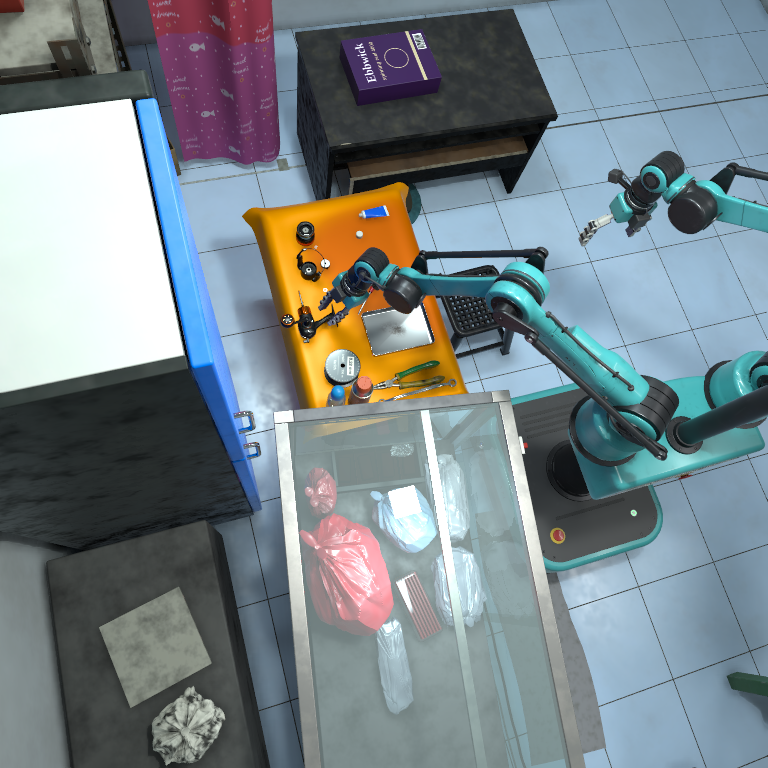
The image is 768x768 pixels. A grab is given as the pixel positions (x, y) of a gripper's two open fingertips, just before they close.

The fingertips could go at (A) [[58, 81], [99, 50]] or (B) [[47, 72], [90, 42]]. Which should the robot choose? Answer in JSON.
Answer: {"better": "B", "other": "slips"}

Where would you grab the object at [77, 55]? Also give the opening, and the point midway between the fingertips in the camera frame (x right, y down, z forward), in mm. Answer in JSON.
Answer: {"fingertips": [[49, 63], [90, 55]], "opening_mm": 52, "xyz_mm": [-417, -432, 860]}

